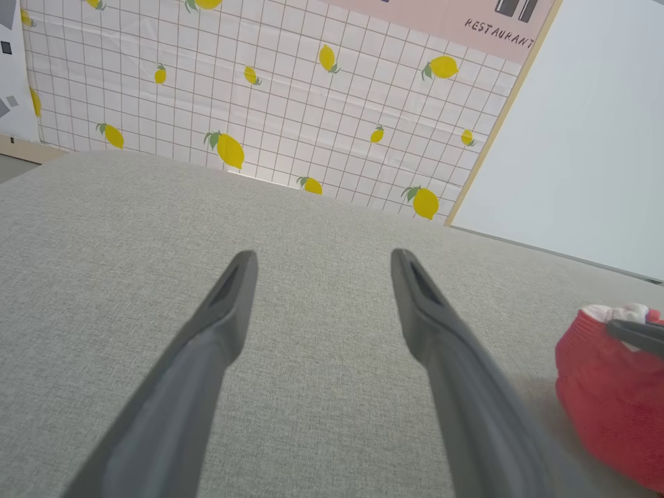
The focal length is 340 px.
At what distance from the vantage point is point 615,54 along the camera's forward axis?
895 millimetres

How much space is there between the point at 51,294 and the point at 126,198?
0.474ft

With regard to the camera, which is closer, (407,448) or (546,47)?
(407,448)

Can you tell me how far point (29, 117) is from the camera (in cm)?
87.0

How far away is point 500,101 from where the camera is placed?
2.787 ft

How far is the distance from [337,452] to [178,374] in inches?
6.30

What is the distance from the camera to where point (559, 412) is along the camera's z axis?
25.9 cm

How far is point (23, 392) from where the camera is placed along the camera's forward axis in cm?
16.8

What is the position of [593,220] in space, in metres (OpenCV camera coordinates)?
(0.892, -0.097, 1.181)

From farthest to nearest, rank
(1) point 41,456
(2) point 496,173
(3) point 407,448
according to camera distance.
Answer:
(2) point 496,173
(3) point 407,448
(1) point 41,456

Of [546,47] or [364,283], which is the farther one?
[546,47]

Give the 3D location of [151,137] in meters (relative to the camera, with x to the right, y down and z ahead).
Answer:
(-0.511, -0.317, 0.907)

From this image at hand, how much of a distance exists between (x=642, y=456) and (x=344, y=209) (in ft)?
1.120

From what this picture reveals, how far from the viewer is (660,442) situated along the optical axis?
0.646 ft

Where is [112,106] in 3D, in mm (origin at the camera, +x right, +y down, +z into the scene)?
(-599, -391, 859)

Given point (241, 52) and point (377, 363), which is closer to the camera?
point (377, 363)

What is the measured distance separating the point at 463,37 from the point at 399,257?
885 mm

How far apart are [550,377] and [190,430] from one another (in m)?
0.311

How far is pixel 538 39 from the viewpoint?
30.71 inches

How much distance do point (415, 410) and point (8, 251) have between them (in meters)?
0.323

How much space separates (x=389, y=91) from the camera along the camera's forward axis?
839 millimetres

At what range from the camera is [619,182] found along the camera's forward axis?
110.2 cm

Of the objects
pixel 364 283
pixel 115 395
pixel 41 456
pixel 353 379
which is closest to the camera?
pixel 41 456
